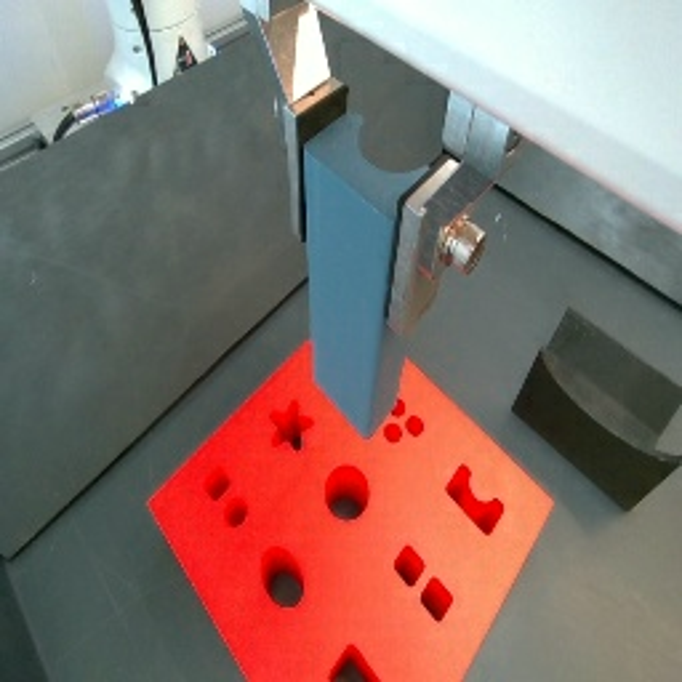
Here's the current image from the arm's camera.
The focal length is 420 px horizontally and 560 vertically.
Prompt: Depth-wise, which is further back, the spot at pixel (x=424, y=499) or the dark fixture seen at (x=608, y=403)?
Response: dark fixture seen at (x=608, y=403)

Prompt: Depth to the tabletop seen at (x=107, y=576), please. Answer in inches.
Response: 13.7

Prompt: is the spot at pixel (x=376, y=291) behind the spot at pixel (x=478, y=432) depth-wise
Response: no

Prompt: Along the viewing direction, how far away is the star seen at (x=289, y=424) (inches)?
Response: 14.9

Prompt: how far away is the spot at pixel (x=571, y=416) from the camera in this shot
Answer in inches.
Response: 14.7

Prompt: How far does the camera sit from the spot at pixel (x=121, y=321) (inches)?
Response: 15.3

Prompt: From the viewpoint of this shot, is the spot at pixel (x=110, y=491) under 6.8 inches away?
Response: no

